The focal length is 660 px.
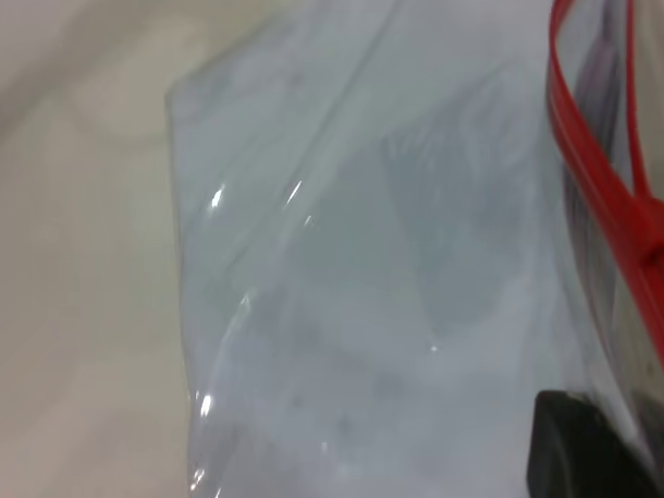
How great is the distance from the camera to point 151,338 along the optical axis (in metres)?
0.312

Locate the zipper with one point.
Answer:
(588, 153)

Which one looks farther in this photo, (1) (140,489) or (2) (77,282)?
(2) (77,282)

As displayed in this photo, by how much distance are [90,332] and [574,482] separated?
28.9 cm

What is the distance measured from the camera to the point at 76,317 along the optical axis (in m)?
0.347

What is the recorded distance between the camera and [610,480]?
0.094m

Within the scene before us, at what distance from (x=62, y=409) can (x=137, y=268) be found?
0.077m

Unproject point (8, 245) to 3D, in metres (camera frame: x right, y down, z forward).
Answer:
(-0.198, -0.002, 0.410)

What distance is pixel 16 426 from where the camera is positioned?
338mm

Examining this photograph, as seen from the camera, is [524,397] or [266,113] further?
[266,113]

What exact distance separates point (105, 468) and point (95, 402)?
0.033 meters

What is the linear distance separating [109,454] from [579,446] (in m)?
0.248

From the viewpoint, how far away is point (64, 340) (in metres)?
0.344

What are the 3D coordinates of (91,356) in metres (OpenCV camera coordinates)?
(-0.119, 0.053, 0.329)

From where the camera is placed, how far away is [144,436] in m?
0.292

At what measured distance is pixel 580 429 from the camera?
0.107 meters

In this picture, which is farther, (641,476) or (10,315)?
(10,315)

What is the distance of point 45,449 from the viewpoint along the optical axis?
320 millimetres
